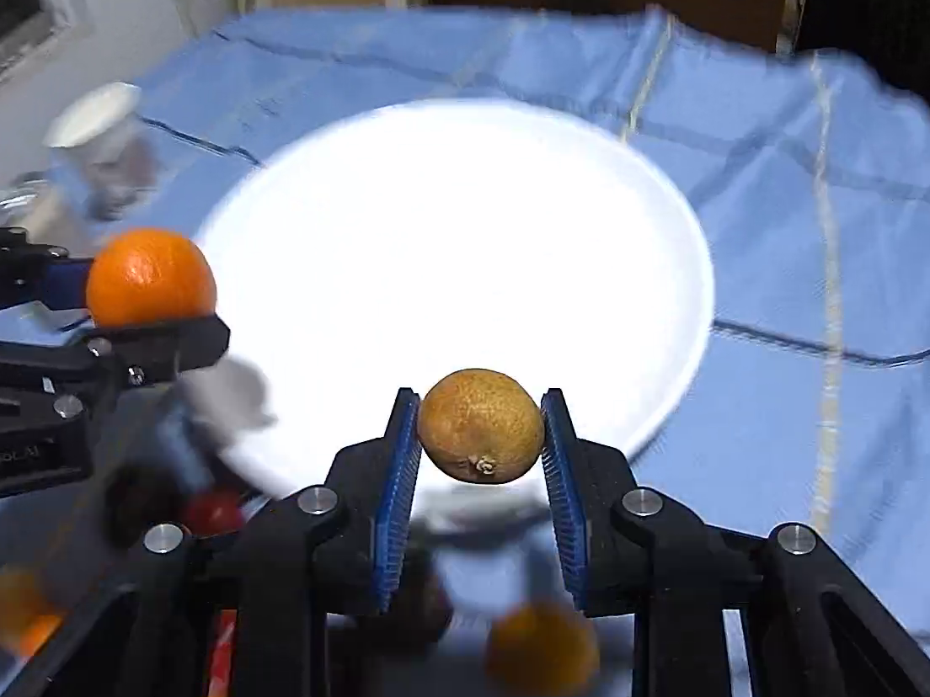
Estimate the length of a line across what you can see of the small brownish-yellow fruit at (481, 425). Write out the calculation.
Real size ≈ 2.7 cm
Edges: (481, 369), (481, 484)
Size in pixels = 484 − 369 = 115 px
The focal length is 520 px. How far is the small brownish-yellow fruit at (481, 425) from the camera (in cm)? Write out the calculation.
Distance = focal length × real size / size in pixels = 520 × 2.7 / 115 = 12.2 cm
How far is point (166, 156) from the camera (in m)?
0.375
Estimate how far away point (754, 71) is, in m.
0.399
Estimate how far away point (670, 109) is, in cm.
36.6
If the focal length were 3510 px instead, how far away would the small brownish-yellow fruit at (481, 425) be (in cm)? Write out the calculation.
Distance = focal length × real size / size in pixels = 3510 × 2.7 / 115 = 82.4 cm
